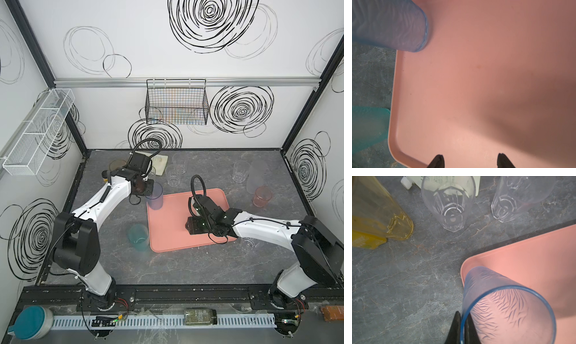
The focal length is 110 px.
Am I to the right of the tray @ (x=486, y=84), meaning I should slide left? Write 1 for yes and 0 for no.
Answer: 0
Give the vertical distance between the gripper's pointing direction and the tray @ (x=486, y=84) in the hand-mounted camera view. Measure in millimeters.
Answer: up 35 millimeters
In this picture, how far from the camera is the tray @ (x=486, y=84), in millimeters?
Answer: about 147 millimeters
